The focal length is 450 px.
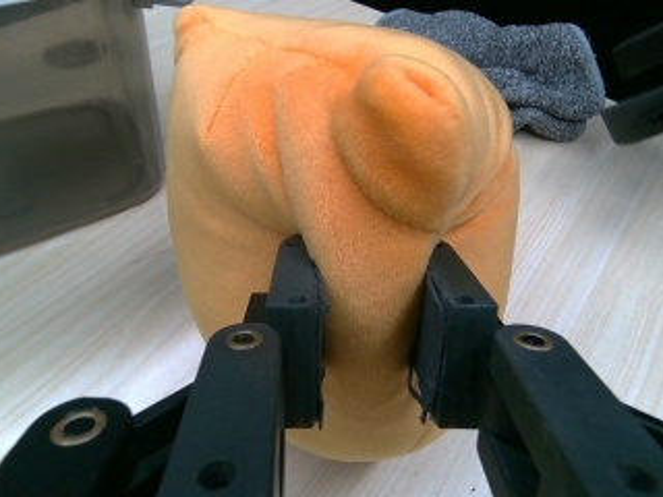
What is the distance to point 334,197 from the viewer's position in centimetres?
8.5

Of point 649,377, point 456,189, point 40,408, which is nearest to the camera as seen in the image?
point 456,189

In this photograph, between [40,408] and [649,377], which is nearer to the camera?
[40,408]

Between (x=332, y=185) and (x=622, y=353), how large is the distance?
20.3cm

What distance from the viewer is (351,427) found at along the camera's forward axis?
108 mm

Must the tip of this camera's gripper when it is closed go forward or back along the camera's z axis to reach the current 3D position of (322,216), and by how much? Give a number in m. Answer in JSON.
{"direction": "back", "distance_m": 0.028}

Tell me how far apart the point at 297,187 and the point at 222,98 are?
0.084 feet

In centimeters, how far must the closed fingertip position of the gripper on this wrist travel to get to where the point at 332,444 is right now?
4.3

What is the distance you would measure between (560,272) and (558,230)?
32mm

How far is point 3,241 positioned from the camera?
22.8 cm

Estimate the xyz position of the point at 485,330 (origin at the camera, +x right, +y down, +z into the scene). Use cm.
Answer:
(2.6, 1.4, 7.7)

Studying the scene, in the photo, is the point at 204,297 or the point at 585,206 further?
the point at 585,206

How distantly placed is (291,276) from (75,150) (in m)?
0.18

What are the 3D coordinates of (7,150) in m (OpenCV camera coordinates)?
(-0.142, -0.043, 0.193)

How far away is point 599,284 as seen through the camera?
0.799 feet

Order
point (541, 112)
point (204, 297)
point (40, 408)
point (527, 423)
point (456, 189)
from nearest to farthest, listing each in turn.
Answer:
point (527, 423) < point (456, 189) < point (204, 297) < point (40, 408) < point (541, 112)

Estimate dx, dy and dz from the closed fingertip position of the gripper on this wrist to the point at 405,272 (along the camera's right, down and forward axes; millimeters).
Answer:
(7, -3, -25)

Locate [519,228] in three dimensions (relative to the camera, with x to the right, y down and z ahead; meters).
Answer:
(0.110, -0.012, 0.265)

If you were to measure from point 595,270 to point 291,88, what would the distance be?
0.23 m

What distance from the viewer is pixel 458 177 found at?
79mm

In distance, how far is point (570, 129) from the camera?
0.32m

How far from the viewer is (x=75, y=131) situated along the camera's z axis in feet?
0.68

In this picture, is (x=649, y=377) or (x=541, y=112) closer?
(x=649, y=377)

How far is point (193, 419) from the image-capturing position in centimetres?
5.5

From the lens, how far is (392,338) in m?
0.09

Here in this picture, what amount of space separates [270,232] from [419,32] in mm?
315

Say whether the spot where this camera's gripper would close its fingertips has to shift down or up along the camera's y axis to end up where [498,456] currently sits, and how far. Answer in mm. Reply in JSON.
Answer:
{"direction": "down", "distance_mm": 26}
